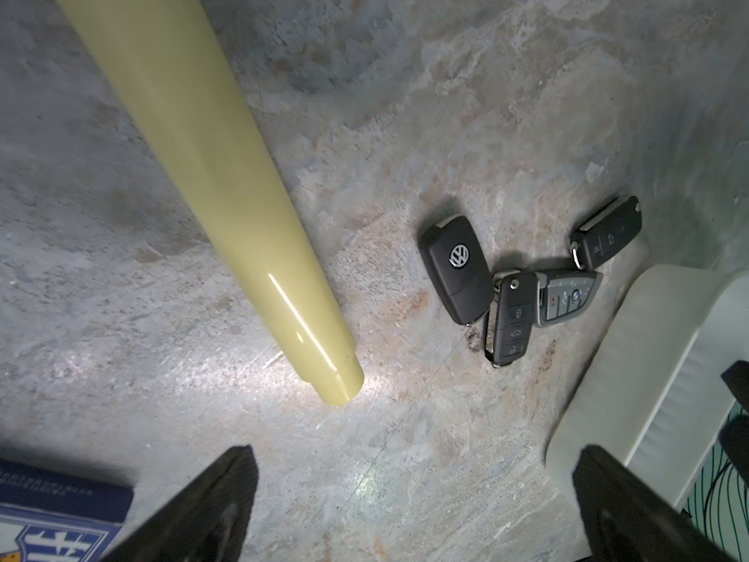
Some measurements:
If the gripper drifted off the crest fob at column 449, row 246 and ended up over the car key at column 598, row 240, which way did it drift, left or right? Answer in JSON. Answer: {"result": "right"}
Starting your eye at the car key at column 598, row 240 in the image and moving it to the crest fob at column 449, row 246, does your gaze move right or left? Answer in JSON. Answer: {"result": "left"}
